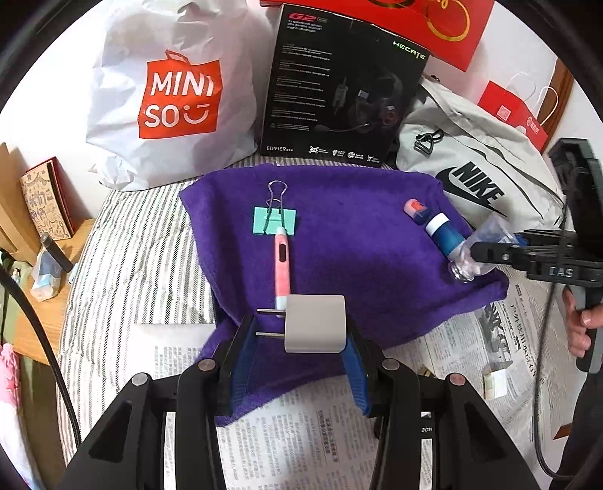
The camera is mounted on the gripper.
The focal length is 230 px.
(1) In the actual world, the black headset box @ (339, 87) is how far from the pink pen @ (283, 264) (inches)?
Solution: roughly 9.5 in
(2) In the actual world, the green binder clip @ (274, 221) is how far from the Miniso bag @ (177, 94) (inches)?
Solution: roughly 6.4 in
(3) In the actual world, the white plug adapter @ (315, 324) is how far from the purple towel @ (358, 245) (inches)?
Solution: roughly 6.2 in
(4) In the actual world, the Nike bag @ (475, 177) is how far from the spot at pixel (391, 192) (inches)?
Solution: roughly 6.1 in
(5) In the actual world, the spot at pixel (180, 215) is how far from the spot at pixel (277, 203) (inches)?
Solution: roughly 4.4 in
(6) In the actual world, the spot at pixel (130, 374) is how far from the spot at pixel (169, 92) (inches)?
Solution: roughly 9.7 in
